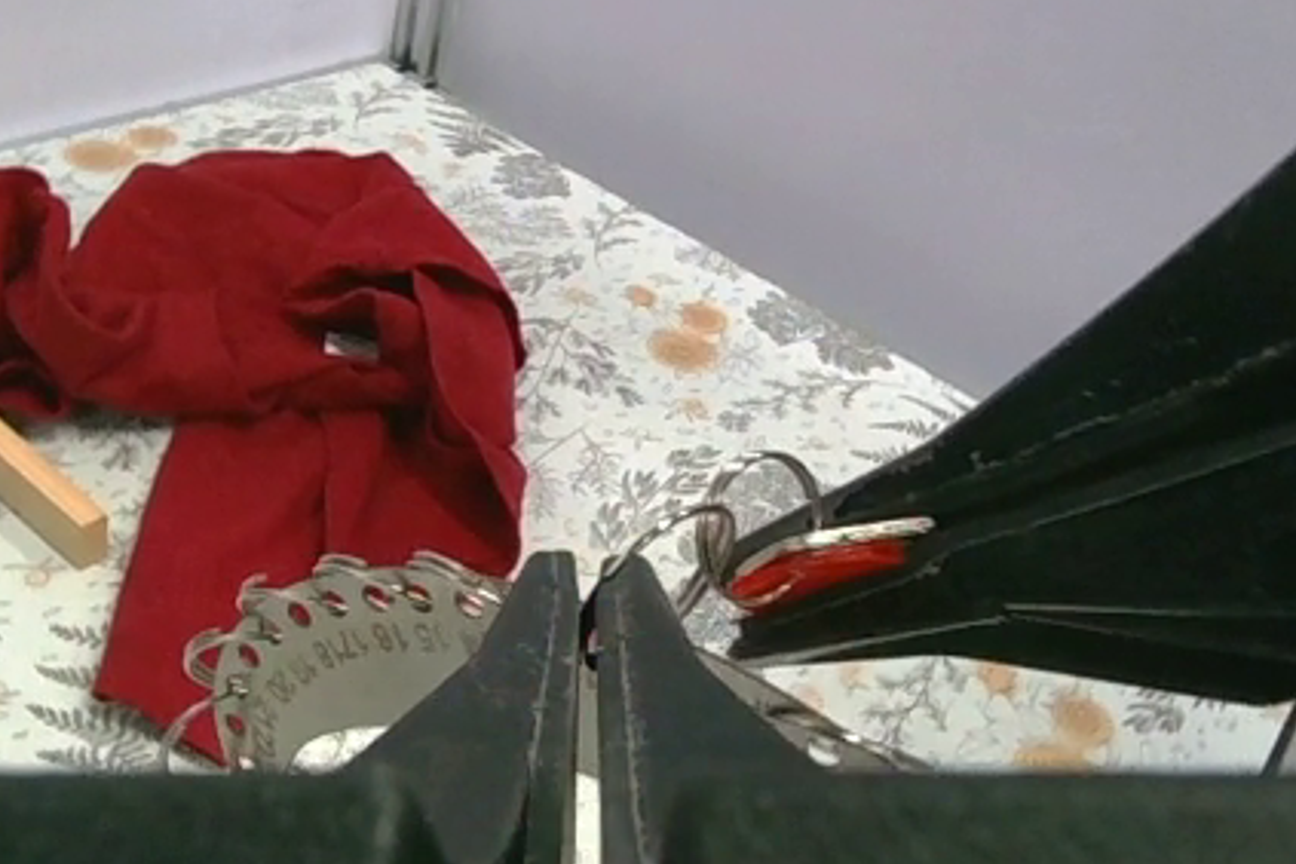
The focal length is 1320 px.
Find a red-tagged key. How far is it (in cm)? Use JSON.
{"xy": [813, 562], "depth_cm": 16.2}
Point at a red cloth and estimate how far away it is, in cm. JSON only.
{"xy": [252, 249], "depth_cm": 62.9}
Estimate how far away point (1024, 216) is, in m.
0.77
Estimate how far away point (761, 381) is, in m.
0.71
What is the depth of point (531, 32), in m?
0.94
